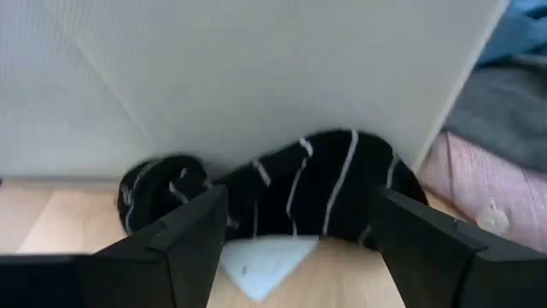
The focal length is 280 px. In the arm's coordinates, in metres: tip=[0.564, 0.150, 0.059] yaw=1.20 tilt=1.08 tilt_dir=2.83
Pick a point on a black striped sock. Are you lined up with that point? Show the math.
Black striped sock: at (291, 192)
Where the gripper would land if lowered straight down: (298, 248)
Offset right in the picture ~ -0.002 m
Offset up in the picture ~ 0.016 m
Picture right, in the arm's axes = (cos(yaw), sin(yaw)) = (cos(1.20), sin(1.20)) = (0.362, 0.932)
Picture up, in the arm's axes = (-sin(yaw), cos(yaw)) = (-0.932, 0.362)
Move = offset right * picture right + offset up * picture up = -0.002 * (0.362, 0.932) + 0.016 * (-0.932, 0.362) = (-0.016, 0.004) m
New position = tip + move = (0.564, 0.150) + (-0.016, 0.004) = (0.548, 0.154) m
Distance to move = sqrt((-0.016)**2 + 0.004**2) = 0.016 m
Lined up (within 0.02 m)? 0.016 < 0.02, so yes
